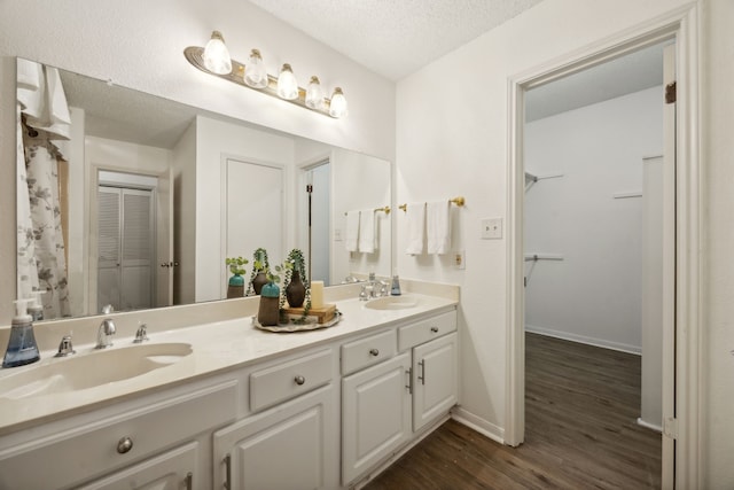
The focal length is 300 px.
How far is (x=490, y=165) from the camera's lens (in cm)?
175

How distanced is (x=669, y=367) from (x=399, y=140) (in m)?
1.96

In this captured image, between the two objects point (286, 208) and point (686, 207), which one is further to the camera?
point (286, 208)

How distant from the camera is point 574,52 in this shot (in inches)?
57.4

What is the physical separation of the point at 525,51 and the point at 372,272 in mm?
1614

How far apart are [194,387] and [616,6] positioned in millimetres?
2265

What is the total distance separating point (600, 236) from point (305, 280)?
3160 mm

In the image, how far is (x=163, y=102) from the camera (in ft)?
4.24

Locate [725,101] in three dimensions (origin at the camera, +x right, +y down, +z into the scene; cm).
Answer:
(133, -53, 110)

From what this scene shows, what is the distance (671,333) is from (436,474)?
1.21m

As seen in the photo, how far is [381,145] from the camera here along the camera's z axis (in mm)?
2209

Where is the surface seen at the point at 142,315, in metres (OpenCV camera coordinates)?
(-0.92, 0.29, 1.21)

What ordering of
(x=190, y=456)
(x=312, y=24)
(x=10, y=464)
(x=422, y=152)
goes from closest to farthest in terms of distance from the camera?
(x=10, y=464) → (x=190, y=456) → (x=312, y=24) → (x=422, y=152)

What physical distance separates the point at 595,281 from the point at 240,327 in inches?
137

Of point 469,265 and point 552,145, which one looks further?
point 552,145

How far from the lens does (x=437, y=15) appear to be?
1.63 m

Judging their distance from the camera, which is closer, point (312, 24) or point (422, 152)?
point (312, 24)

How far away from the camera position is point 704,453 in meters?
1.13

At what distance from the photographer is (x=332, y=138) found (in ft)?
6.23

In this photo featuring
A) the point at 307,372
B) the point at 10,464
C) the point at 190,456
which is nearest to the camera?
the point at 10,464

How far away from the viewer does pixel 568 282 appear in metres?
3.33

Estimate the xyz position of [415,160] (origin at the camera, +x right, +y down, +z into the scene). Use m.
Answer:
(0.36, -0.62, 2.17)

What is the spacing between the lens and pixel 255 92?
1.56 m
